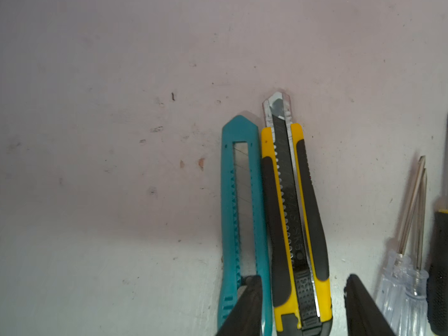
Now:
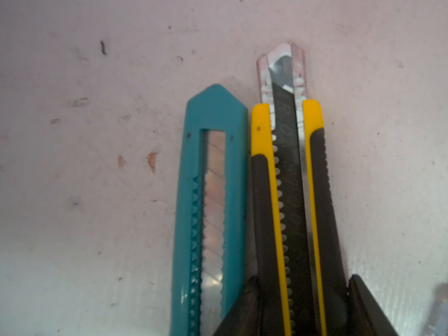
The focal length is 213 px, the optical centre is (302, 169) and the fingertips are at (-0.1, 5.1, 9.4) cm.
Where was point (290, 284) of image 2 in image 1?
[290, 236]
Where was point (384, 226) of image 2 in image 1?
[348, 200]
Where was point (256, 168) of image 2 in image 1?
[265, 165]
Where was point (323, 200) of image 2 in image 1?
[306, 182]
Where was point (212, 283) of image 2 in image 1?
[248, 238]
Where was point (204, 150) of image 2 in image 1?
[234, 154]
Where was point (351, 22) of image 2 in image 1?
[320, 77]
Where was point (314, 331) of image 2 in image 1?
[306, 264]
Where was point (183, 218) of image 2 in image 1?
[226, 196]
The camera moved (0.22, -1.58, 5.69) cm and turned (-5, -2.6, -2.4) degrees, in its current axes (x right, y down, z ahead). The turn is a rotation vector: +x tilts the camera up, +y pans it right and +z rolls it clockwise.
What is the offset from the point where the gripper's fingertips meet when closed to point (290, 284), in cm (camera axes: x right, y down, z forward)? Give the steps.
Same point in image 1: (290, 236)
Lens distortion: small
Without the rotation = (290, 236) rotated by (5, 2.6, 2.4) degrees = (298, 216)
Shift in y = 216 − 284 = -68 px
Pixels from centre = 216 − 169 = 47 px
Depth = (focal length × move down − pixels from centre × move ahead) ÷ shift = (213 × (-1.58) − 47 × 5.69) ÷ (-68) = (-336.54 − 267.43) ÷ (-68) = -603.97 ÷ (-68) = 8.9 cm
Right of the camera ≈ -0.5 cm
Down from the camera ≈ 4.5 cm
Offset = (right, down, depth) − fingertips = (-0.5, 4.5, 8.9) − (-0.1, 5.1, 9.4) = (-0.4, -0.6, -0.5) cm
Between the fingers? yes
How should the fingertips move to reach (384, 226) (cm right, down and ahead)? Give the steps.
Same point in image 1: (348, 200)
Lens distortion: small
Without the rotation = (348, 200) rotated by (5, 2.6, 2.4) degrees = (357, 184)
Shift in y = 184 − 226 = -42 px
Pixels from centre = 184 − 169 = 15 px
Depth = (focal length × move down − pixels from centre × move ahead) ÷ shift = (213 × (-1.58) − 15 × 5.69) ÷ (-42) = (-336.54 − 85.35) ÷ (-42) = -421.89 ÷ (-42) = 10.0 cm
Right of the camera ≈ 3.9 cm
Down from the camera ≈ 2.5 cm
Offset = (right, down, depth) − fingertips = (3.9, 2.5, 10.0) − (-0.1, 5.1, 9.4) = (4.0, -2.6, 0.6) cm
Between the fingers? no
